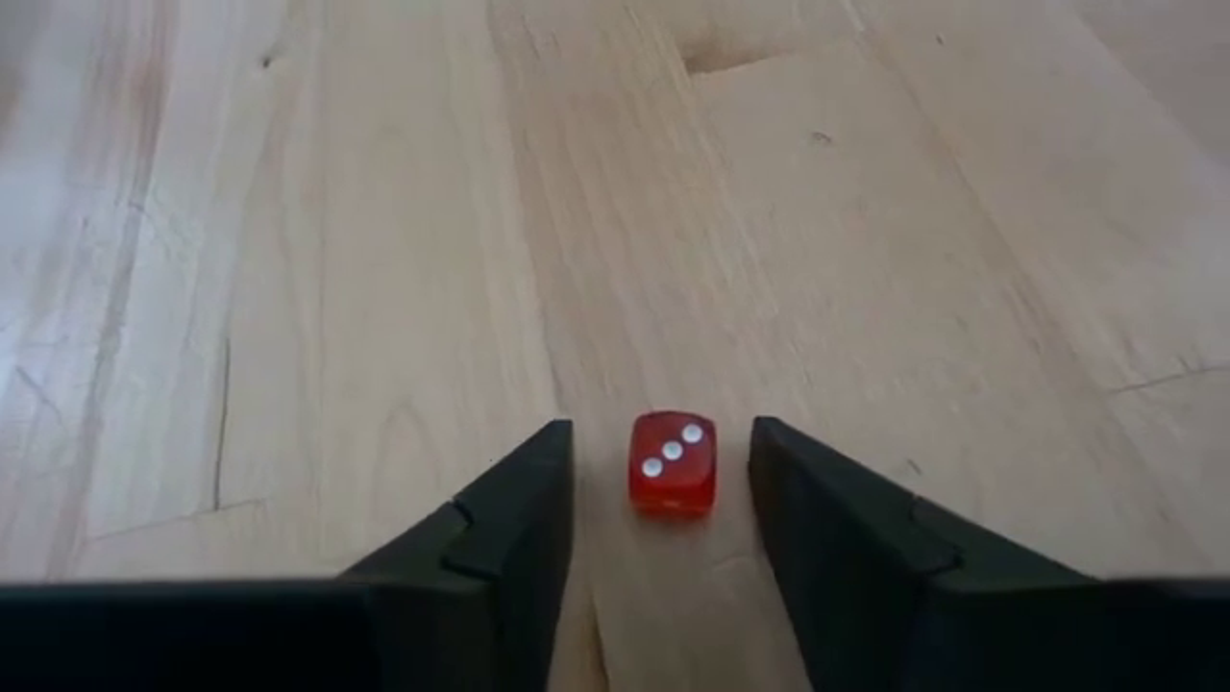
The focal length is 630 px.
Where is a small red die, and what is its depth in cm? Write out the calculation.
Pixel: (673, 458)
Edges: (672, 412), (672, 516)
Size in pixels = 516 - 412 = 104 px
Actual size ~ 1.6 cm
Distance = focal length * actual size / size in pixels = 630 * 1.6 / 104 = 9.7 cm
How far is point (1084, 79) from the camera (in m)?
0.133
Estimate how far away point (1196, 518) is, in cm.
9.6
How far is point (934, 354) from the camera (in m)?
0.111
